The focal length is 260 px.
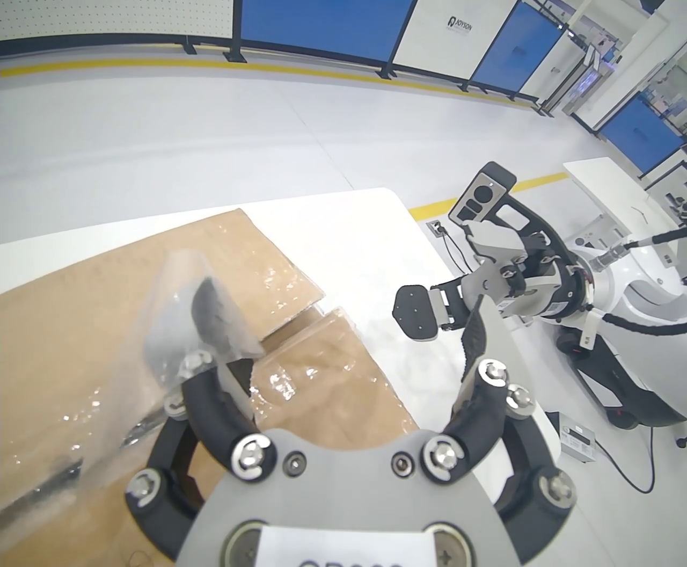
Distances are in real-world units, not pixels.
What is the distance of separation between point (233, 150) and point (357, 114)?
3.554ft

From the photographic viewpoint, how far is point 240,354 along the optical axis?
0.324 feet

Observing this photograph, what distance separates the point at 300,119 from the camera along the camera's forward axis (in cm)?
165.5

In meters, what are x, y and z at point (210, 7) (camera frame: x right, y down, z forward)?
(-0.869, -1.716, 1.441)

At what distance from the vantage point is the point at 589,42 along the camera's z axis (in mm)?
3267

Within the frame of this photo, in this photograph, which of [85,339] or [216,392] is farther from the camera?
[85,339]

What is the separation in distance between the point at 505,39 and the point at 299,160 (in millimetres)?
3047

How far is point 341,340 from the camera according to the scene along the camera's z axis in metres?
0.183

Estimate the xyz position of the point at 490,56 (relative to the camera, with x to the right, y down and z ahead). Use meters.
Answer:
(1.615, -2.611, 2.744)

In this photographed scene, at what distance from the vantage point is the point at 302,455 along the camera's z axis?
0.203 ft

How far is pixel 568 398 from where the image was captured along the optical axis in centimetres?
123.6

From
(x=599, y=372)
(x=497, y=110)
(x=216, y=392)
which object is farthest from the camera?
(x=497, y=110)

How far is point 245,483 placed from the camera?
0.055 metres

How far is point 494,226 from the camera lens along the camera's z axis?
16.6 centimetres

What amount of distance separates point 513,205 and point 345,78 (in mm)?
2567

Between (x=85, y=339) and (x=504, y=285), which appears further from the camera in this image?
(x=504, y=285)

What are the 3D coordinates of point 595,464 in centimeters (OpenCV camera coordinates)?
(115.7, 85.2, 108.3)

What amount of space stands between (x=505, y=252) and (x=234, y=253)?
0.620 ft

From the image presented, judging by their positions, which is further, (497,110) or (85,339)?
(497,110)

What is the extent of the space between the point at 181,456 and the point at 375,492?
0.059 m

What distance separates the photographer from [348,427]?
0.164 m

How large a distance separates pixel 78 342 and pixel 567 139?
5572 mm

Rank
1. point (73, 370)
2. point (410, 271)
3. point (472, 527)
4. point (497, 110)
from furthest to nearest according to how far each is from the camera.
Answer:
point (497, 110)
point (410, 271)
point (73, 370)
point (472, 527)
